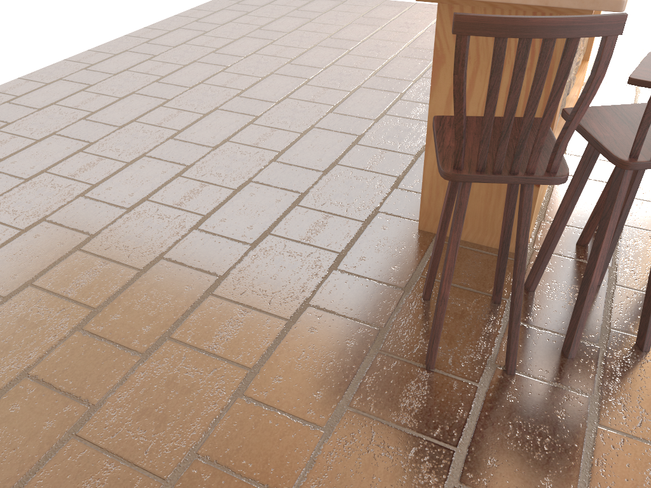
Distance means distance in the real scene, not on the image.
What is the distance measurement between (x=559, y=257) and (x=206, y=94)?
9.86ft

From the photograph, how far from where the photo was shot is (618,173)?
1.86 meters

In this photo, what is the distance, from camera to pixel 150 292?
2.59m

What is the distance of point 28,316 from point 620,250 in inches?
109

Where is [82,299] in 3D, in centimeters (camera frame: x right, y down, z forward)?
(-110, 25, 256)

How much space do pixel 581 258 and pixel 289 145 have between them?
1.94 m

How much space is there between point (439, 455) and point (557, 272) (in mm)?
1173

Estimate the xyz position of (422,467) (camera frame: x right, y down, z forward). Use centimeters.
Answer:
(32, 73, 185)

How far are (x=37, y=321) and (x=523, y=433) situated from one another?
203cm

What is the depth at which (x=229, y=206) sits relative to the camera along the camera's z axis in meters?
3.15

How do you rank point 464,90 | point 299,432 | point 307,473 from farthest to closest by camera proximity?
point 299,432, point 307,473, point 464,90

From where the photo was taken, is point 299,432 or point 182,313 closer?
point 299,432

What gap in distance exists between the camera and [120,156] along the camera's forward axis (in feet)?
12.1

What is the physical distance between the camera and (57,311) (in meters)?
2.50

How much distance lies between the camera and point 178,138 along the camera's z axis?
3.87 meters

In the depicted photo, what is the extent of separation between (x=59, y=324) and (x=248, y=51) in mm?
3647

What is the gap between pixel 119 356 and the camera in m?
2.28

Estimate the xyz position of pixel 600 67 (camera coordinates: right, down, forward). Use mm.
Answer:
(689, -444, 1413)

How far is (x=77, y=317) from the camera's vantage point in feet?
8.09

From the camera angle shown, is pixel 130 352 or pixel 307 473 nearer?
pixel 307 473

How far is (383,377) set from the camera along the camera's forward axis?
7.07 ft

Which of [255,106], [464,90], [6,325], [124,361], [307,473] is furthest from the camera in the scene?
[255,106]

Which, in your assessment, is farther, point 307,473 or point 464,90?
point 307,473
